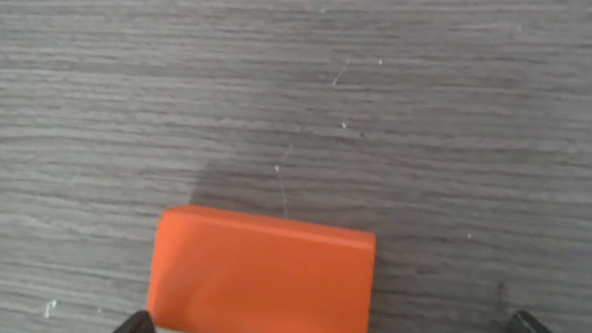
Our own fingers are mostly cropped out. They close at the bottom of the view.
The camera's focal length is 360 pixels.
Before approaching the lone orange block at <260, 286>, how far must I move horizontally and vertically to be lined up? Round it.
=> 2 centimeters to the left; 1 centimeter up
